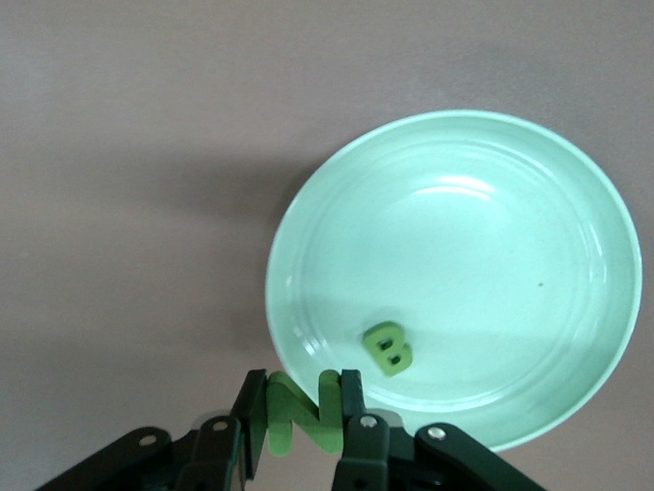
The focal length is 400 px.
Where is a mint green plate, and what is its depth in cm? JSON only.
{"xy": [466, 227], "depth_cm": 22.5}
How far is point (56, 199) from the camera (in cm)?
24.2
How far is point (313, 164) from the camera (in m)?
0.23
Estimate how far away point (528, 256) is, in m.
0.23
